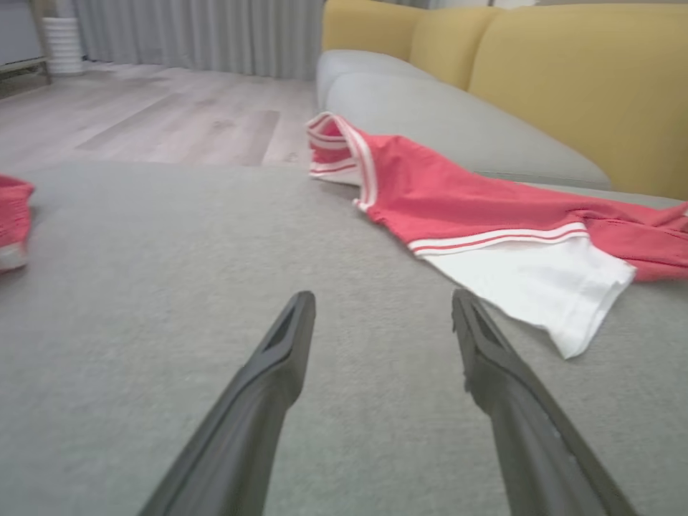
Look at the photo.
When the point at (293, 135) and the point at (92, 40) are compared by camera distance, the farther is the point at (92, 40).
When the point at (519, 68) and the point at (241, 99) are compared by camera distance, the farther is the point at (241, 99).
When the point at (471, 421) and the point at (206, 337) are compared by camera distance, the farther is the point at (206, 337).
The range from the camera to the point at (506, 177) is 63 centimeters.
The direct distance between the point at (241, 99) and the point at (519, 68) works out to 191 centimeters.
